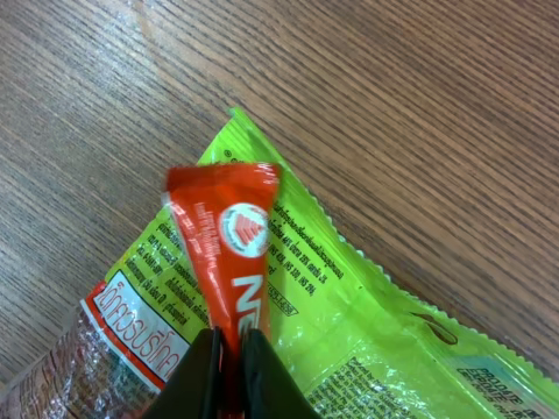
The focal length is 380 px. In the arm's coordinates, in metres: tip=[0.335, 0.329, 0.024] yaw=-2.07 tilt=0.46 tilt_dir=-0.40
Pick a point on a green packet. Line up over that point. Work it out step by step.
Green packet: pixel (383, 360)
Going straight down, the gripper lands at: (230, 347)
Error right in the picture ≈ 0.044 m
Error up in the picture ≈ -0.009 m
Picture right, in the arm's axes = (cos(yaw), sin(yaw)) = (cos(-2.07), sin(-2.07)) = (-0.479, -0.878)
Picture up, in the arm's axes = (-sin(yaw), cos(yaw)) = (0.878, -0.479)
Move = error right × picture right + error up × picture up = 0.044 × (-0.479, -0.878) + (-0.009) × (0.878, -0.479) = (-0.029, -0.034) m
Goal = tip + move = (0.335, 0.329) + (-0.029, -0.034) = (0.306, 0.295) m
Distance to move = √((-0.029)² + (-0.034)²) = 0.045 m
Lined up before the move (within 0.02 m)? 0.045 ≥ 0.02, so no
